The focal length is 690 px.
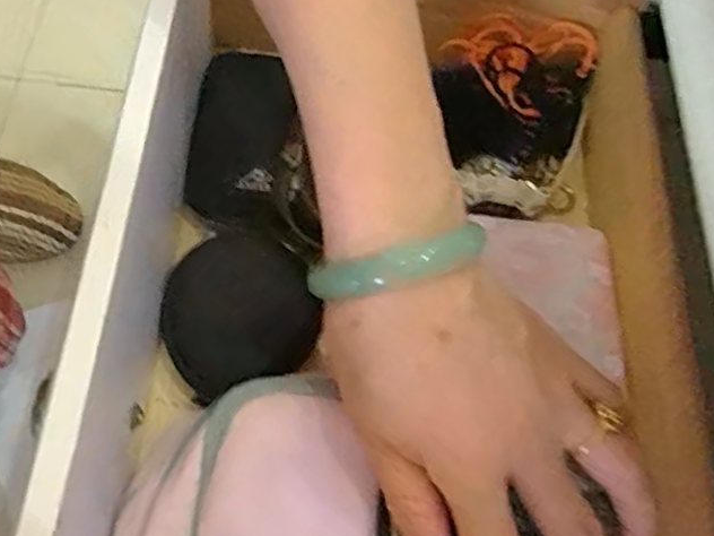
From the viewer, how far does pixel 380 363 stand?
24.0cm

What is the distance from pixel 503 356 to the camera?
24.8 centimetres

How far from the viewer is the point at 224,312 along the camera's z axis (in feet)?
1.103

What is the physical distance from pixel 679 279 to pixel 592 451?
10.4 centimetres

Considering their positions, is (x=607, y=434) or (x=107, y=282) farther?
(x=607, y=434)

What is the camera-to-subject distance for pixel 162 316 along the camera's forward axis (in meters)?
0.330

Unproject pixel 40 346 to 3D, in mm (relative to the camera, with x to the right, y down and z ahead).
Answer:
(-238, 59, 491)

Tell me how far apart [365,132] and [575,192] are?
8.33 inches

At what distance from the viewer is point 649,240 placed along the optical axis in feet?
1.138

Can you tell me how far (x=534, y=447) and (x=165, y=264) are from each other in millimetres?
195

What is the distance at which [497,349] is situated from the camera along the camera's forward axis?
0.247 metres

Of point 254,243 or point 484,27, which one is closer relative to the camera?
point 254,243

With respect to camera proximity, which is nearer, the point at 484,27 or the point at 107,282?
the point at 107,282

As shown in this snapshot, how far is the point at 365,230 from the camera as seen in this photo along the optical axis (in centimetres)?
23.9

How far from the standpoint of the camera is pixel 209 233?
0.355 m

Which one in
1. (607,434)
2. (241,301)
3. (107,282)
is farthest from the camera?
(241,301)

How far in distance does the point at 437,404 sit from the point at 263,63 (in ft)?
0.738

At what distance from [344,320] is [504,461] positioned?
0.237 ft

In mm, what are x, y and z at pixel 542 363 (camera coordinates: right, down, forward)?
(66, 34, 259)

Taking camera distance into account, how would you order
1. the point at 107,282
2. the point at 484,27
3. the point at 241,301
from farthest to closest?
the point at 484,27 > the point at 241,301 > the point at 107,282

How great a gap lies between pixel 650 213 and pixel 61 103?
48.6 centimetres

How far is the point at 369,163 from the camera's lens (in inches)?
9.14

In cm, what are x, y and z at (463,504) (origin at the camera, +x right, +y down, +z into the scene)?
(3.5, 8.1, 24.5)
